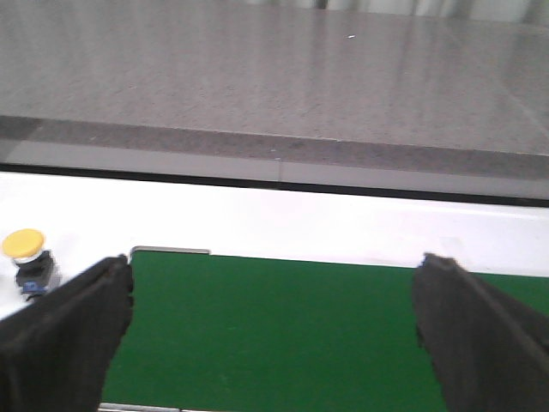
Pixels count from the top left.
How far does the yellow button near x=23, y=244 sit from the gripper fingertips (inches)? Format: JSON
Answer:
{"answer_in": 15}
